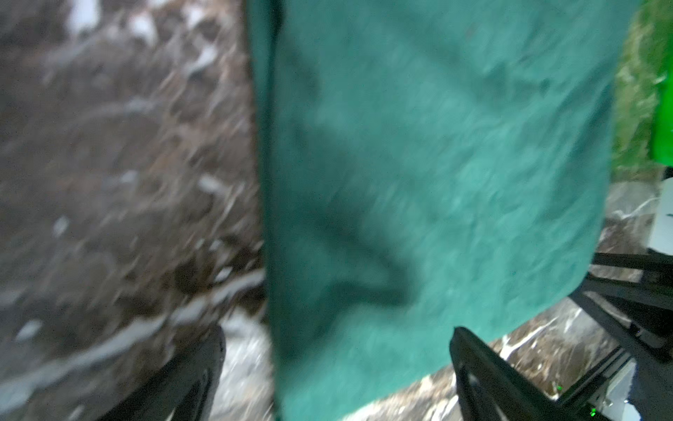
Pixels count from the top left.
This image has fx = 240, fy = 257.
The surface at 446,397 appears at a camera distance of 17.9 cm.
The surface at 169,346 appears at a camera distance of 8.6 cm.
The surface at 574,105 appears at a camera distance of 13.2 cm.
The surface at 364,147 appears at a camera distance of 9.7 cm.
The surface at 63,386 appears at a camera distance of 7.4 cm.
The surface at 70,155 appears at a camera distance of 6.7 cm.
